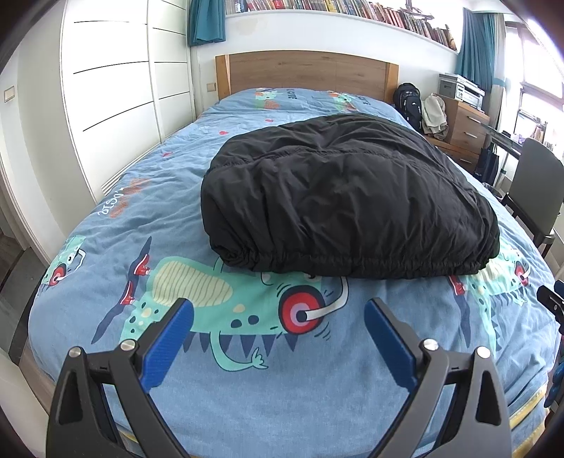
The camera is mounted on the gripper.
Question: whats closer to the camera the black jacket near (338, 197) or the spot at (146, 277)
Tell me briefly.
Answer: Looks like the black jacket near (338, 197).

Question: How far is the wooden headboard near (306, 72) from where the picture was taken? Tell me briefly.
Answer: 139.4 centimeters.

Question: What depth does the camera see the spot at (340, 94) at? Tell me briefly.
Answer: Estimated at 132.0 centimeters.

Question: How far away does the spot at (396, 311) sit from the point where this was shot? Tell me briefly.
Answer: Roughly 25.7 centimeters.

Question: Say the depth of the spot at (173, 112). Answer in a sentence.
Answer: It's about 133.6 centimeters away.

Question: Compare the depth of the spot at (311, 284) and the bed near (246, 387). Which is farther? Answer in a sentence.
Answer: That would be the spot at (311, 284).

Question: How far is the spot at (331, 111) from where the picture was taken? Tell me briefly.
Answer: Roughly 120.0 centimeters.

